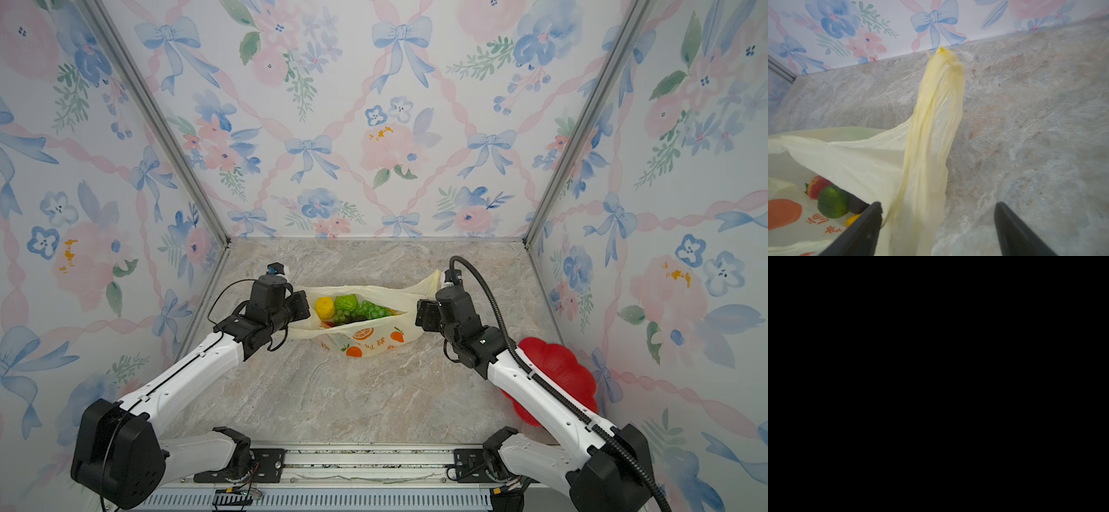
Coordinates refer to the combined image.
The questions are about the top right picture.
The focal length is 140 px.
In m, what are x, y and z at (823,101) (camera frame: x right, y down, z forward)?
(-0.409, -0.087, 0.514)

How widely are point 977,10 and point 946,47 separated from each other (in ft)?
0.42

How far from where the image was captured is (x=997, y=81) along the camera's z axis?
368 mm

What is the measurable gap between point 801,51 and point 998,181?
0.78 meters

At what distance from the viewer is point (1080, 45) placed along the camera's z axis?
353mm

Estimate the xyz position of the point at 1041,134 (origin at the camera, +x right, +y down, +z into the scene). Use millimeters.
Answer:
(209, 13, 286)

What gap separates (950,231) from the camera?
10.04 inches

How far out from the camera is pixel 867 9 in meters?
0.42

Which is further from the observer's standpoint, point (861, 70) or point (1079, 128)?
point (861, 70)

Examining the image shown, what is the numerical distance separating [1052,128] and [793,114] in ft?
2.60

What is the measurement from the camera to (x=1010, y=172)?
0.27 m

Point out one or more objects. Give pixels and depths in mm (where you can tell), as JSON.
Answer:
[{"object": "dark green round fruit", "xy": [833, 202], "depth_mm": 267}, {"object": "red strawberry", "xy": [817, 186]}]

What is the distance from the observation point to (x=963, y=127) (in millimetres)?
336

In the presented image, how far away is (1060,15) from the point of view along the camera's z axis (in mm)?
388

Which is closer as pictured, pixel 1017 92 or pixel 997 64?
pixel 1017 92

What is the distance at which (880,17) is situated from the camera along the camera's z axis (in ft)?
1.41

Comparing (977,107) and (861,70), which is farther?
(861,70)

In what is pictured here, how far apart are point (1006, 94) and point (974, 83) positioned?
0.09m
